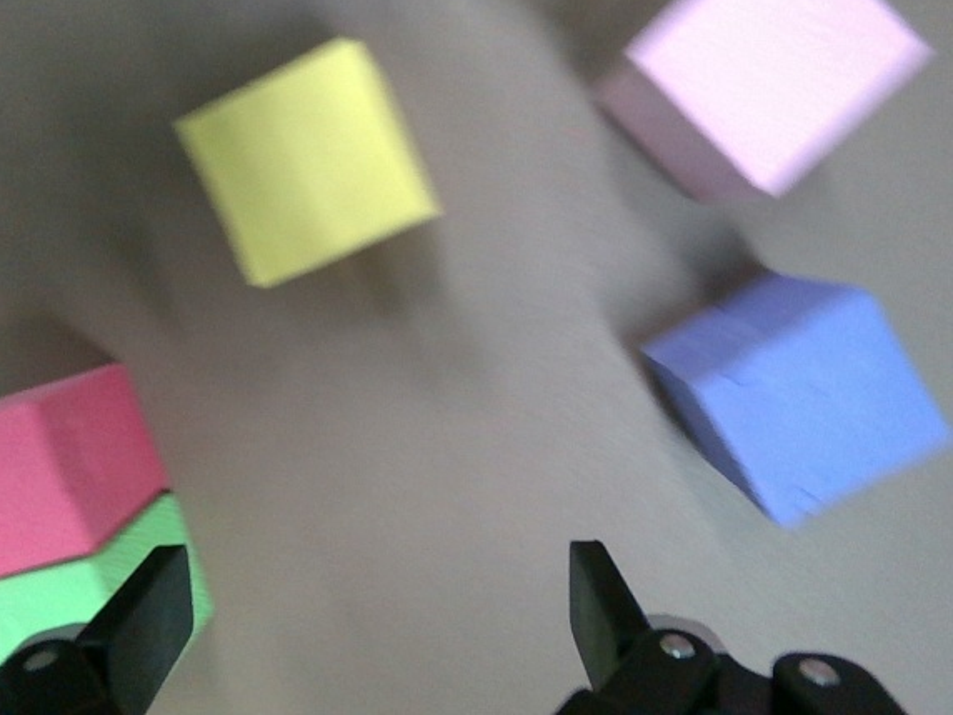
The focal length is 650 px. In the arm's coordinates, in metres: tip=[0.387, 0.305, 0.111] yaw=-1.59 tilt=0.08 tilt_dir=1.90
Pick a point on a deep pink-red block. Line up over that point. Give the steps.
Deep pink-red block: at (29, 480)
Going straight down, the gripper lands at: (416, 416)
Offset right in the picture ≈ -0.140 m
Offset up in the picture ≈ -0.010 m
Picture right, in the arm's axes = (cos(yaw), sin(yaw)) = (cos(-1.59), sin(-1.59)) = (-0.019, -1.000)
Picture up, in the arm's axes = (-sin(yaw), cos(yaw)) = (1.000, -0.019)
Move = offset right * picture right + offset up * picture up = -0.140 * (-0.019, -1.000) + (-0.010) * (1.000, -0.019) = (-0.007, 0.140) m
New position = tip + move = (0.387, 0.305) + (-0.007, 0.140) = (0.380, 0.445) m
Distance to move = sqrt((-0.007)^2 + 0.140^2) = 0.140 m
Lined up already (within 0.02 m)? 0.140 >= 0.02, so no
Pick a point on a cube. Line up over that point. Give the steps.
Cube: at (780, 49)
Going straight down, the gripper lands at: (416, 416)
Offset right in the picture ≈ 0.115 m
Offset up in the picture ≈ 0.132 m
Picture right, in the arm's axes = (cos(yaw), sin(yaw)) = (cos(-1.59), sin(-1.59)) = (-0.019, -1.000)
Picture up, in the arm's axes = (-sin(yaw), cos(yaw)) = (1.000, -0.019)
Move = offset right * picture right + offset up * picture up = 0.115 * (-0.019, -1.000) + 0.132 * (1.000, -0.019) = (0.130, -0.118) m
New position = tip + move = (0.387, 0.305) + (0.130, -0.118) = (0.517, 0.187) m
Distance to move = sqrt(0.130^2 + (-0.118)^2) = 0.176 m
Lined up already (within 0.02 m)? 0.176 >= 0.02, so no
